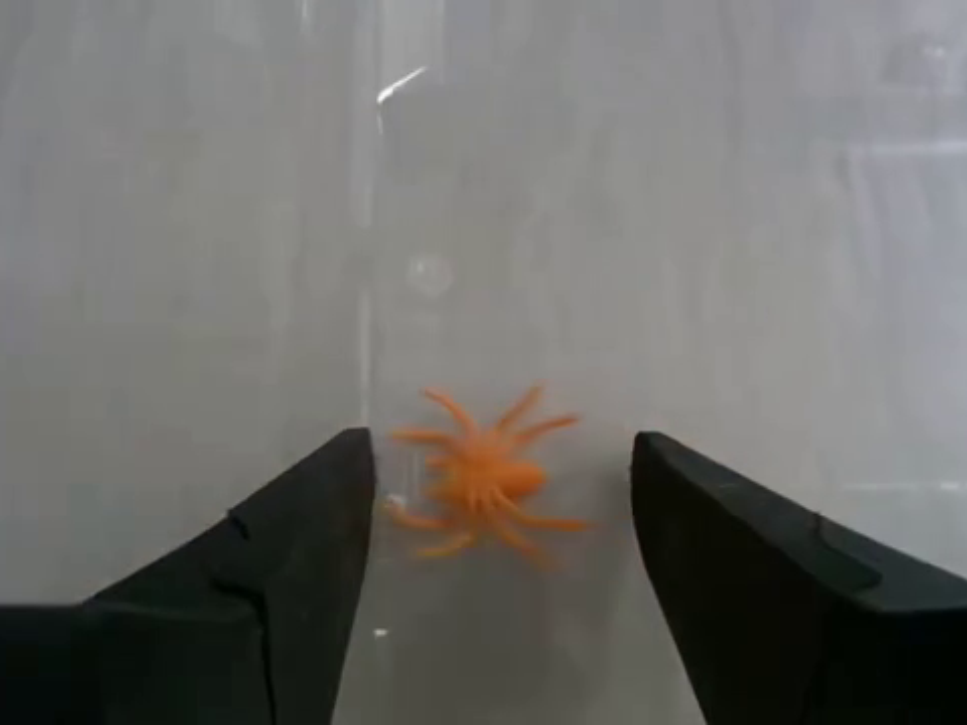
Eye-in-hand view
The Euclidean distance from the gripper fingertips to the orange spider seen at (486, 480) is 5 mm.
